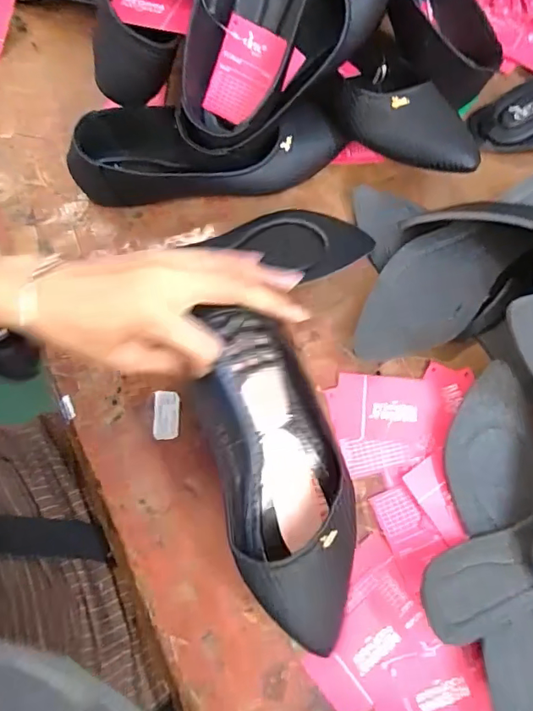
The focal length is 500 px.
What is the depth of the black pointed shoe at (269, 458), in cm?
36.2
